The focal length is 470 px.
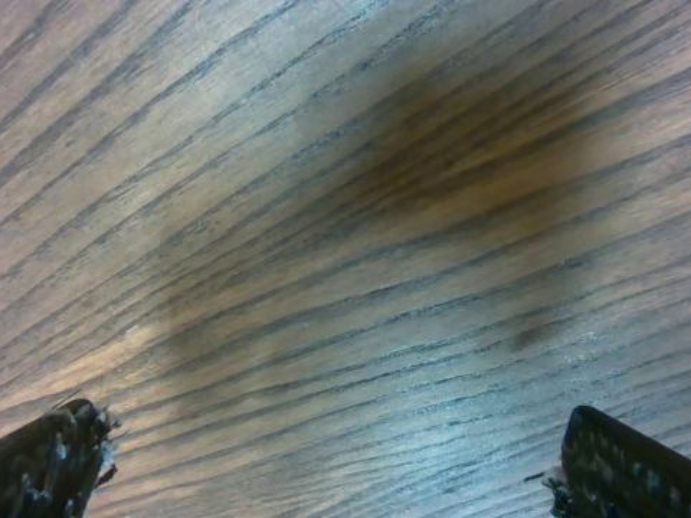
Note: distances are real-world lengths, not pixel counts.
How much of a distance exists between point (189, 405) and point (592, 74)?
5.10 inches

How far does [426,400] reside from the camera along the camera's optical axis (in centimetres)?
12.3

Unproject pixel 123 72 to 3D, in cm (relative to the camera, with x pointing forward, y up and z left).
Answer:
(10.3, 4.2, 5.0)

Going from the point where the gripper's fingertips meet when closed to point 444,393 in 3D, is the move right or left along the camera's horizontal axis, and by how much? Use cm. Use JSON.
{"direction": "right", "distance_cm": 2.7}

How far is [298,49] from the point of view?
0.097 metres

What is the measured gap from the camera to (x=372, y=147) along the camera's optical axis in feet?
0.335

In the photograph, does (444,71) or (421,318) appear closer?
(444,71)

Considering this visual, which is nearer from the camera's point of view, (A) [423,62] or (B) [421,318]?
(A) [423,62]

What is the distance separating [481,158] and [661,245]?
44 mm

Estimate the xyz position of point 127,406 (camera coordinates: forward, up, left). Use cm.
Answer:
(13.7, -4.4, 6.5)

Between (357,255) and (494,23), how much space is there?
5.6 cm

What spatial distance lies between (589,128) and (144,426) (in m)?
0.141

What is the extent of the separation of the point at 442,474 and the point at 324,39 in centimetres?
11.6

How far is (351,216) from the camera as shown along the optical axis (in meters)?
0.108

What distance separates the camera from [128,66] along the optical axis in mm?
103

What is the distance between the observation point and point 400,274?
112mm

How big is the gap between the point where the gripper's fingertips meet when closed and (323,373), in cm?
3.0

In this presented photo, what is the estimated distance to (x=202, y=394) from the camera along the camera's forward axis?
0.132 meters

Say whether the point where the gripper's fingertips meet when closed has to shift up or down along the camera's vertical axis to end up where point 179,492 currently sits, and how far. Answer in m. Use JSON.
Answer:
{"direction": "down", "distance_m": 0.040}

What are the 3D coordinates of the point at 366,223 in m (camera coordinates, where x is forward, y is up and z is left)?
(0.108, 0.008, -0.005)

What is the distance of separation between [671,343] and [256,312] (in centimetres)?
10.0

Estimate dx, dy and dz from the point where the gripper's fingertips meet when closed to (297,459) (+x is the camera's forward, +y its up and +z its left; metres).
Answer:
(0.041, -0.024, 0.013)

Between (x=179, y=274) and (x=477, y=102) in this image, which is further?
(x=179, y=274)

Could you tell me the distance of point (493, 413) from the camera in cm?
12.2

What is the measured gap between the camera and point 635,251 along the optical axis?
0.103 metres
